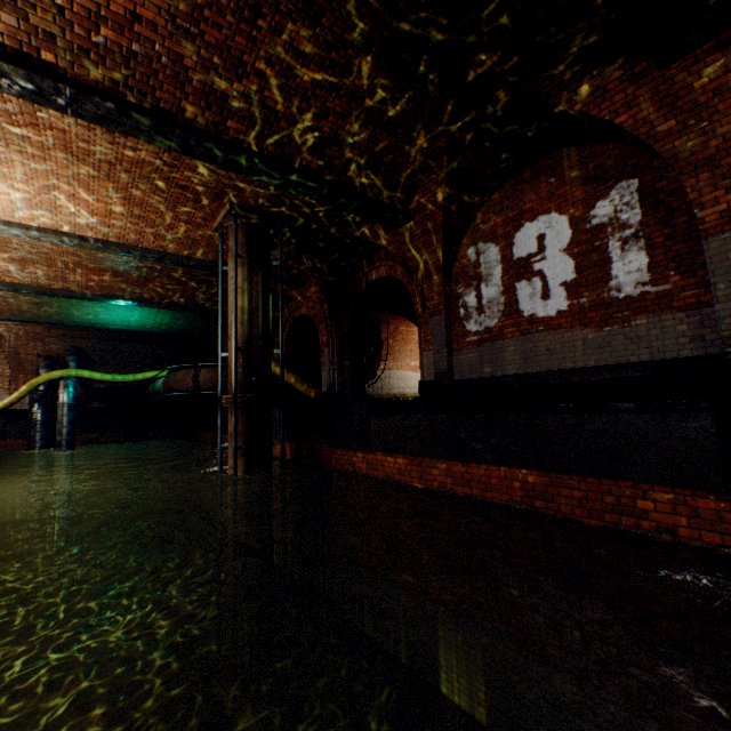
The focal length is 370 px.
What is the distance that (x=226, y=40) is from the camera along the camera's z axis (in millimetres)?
4508

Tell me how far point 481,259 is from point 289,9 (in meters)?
5.42

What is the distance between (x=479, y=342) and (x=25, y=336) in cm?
2290

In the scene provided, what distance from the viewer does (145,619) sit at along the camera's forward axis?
9789mm

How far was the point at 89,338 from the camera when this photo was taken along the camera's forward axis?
20375mm

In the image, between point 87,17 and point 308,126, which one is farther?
point 308,126

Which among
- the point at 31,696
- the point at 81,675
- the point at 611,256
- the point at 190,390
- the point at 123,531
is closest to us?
the point at 611,256

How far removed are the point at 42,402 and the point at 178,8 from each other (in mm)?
18820

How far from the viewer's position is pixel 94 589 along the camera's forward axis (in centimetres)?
1156

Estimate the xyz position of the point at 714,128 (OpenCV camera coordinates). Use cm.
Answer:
(449, -305, 470)

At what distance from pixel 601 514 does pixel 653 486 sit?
632 millimetres

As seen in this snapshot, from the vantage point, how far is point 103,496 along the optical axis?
60.2 feet

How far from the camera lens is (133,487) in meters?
19.1

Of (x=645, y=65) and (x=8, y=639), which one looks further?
(x=8, y=639)

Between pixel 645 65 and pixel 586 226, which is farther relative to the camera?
pixel 586 226

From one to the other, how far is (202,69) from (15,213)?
606 centimetres

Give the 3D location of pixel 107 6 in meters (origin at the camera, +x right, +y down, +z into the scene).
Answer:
(-2.84, -3.96, 4.03)

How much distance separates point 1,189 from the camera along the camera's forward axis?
713cm

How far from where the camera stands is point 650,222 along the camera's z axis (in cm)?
561

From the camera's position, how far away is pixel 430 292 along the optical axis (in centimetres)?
885

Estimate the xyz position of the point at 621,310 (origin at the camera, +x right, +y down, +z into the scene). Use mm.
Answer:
(4113, -889, 5863)

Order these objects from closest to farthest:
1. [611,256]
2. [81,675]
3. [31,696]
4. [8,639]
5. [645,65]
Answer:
[645,65]
[611,256]
[31,696]
[81,675]
[8,639]

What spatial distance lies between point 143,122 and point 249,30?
2004mm
